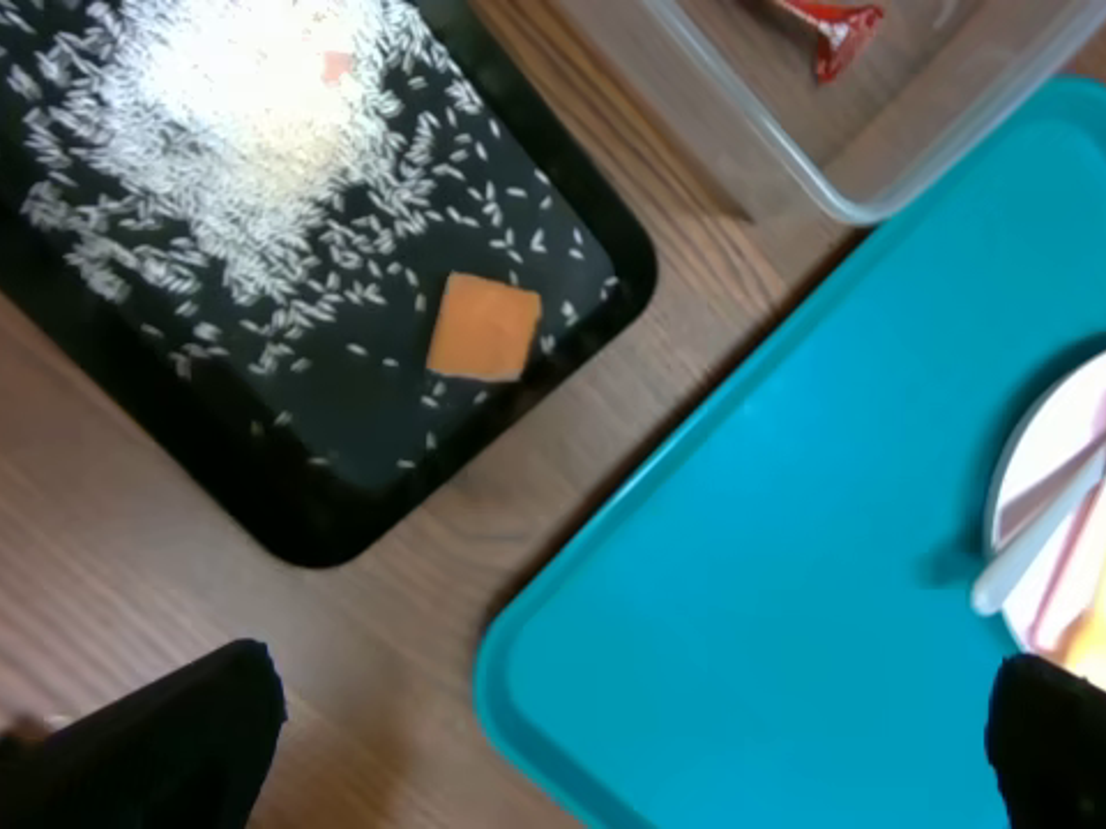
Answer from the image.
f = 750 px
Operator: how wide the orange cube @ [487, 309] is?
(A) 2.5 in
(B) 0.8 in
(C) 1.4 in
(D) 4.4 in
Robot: (C) 1.4 in
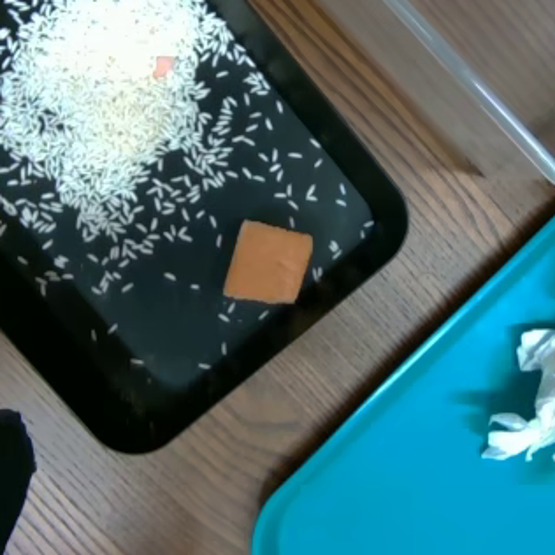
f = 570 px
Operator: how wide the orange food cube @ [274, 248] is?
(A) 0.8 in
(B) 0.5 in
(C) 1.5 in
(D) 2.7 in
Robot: (C) 1.5 in
